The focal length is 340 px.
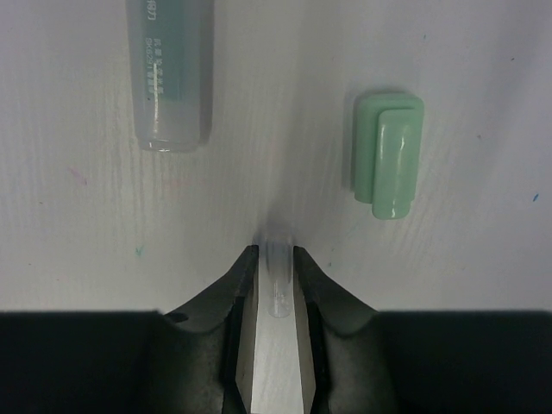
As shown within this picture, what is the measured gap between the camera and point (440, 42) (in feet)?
0.399

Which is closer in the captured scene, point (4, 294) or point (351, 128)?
point (351, 128)

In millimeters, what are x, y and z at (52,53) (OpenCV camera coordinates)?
(-81, -56, 119)

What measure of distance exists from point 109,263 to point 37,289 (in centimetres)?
3.9

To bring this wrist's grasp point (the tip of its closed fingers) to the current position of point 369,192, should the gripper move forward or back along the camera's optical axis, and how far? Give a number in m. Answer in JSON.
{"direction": "back", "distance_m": 0.021}

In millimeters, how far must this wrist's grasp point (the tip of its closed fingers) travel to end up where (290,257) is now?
8

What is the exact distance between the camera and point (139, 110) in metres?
0.116

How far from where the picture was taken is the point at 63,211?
0.142 m

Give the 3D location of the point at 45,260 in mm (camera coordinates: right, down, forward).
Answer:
(-106, 22, 151)

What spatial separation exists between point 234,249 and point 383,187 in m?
0.069

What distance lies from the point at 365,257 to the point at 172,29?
11.8 centimetres

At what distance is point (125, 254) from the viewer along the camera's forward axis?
151 millimetres

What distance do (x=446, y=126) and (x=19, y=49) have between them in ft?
0.527

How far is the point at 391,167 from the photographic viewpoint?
0.400 feet

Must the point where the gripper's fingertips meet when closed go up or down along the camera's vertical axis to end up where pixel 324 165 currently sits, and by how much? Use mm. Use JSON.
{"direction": "up", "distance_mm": 38}

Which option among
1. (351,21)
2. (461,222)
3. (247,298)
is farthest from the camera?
(461,222)

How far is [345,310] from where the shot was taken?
78 millimetres

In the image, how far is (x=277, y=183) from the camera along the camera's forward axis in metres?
0.140

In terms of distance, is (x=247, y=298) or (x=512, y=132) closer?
(x=247, y=298)

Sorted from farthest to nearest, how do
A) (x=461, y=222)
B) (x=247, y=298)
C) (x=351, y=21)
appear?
1. (x=461, y=222)
2. (x=351, y=21)
3. (x=247, y=298)

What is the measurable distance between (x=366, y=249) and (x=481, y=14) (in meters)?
0.099

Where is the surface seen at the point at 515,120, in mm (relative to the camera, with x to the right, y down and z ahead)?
(94, -36, 133)

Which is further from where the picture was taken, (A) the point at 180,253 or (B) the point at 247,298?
(A) the point at 180,253

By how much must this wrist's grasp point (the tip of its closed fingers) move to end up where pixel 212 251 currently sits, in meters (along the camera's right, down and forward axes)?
(-0.028, -0.001, 0.002)

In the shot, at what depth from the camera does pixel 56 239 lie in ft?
0.483

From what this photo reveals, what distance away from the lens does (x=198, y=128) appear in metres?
0.124

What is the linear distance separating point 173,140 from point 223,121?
0.021 metres
